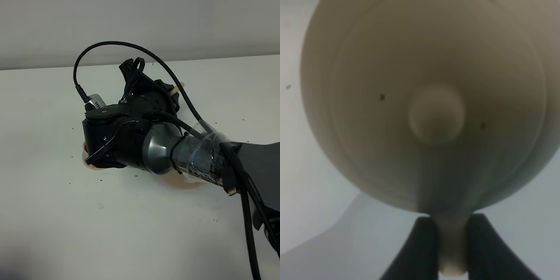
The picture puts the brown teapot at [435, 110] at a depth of 128 mm.
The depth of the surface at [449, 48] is 122 mm.
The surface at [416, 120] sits 131 mm from the camera.
